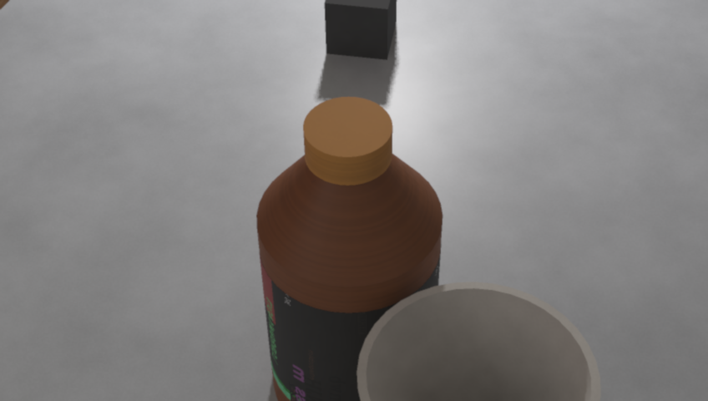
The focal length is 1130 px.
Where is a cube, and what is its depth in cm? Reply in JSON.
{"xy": [360, 27], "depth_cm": 61.3}
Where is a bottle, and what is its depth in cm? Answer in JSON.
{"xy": [341, 247], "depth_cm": 38.3}
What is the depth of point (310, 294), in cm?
39.2
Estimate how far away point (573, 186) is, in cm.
55.6
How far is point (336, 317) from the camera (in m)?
0.398
